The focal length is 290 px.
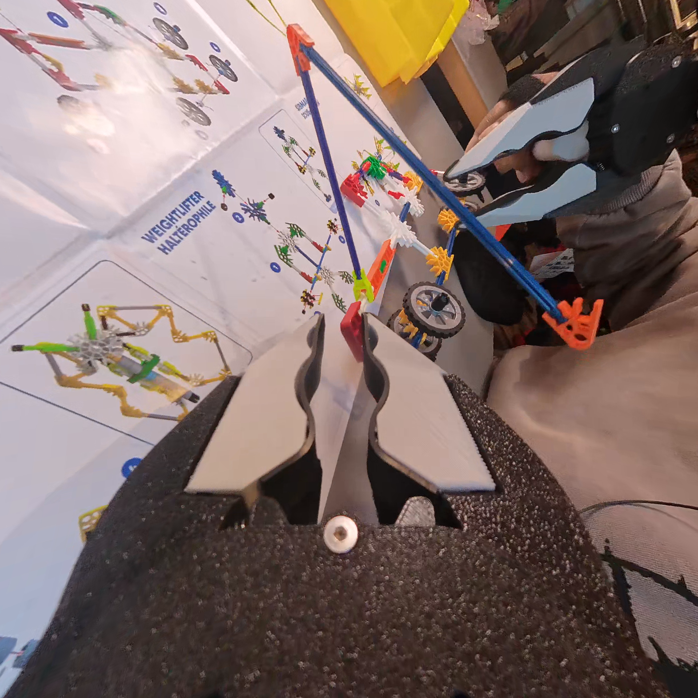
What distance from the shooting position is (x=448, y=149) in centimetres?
50.3

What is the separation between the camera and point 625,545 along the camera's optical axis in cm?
17.0

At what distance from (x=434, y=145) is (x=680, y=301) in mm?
372

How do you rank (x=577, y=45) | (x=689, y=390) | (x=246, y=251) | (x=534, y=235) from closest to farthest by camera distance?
(x=246, y=251) < (x=689, y=390) < (x=534, y=235) < (x=577, y=45)

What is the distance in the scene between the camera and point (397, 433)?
0.250 ft

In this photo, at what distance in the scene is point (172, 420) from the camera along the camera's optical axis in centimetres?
11.6

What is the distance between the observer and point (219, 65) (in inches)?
7.62

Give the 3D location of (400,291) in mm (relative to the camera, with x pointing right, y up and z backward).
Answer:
(46, 51, -262)

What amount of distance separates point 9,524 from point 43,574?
1.7 cm

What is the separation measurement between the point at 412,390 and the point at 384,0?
0.45 m

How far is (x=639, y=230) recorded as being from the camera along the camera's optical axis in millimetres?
298

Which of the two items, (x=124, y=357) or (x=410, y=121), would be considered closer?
(x=124, y=357)

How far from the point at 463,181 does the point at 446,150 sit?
0.12 meters

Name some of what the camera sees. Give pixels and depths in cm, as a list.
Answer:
- yellow bin (396, 33): 33.3 cm
- orange connector (296, 41): 11.7 cm

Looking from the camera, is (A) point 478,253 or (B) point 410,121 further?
(B) point 410,121

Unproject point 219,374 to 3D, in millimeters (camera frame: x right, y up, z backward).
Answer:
(-59, -12, -133)

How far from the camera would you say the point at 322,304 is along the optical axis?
191 mm

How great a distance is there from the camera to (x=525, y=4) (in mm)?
3013
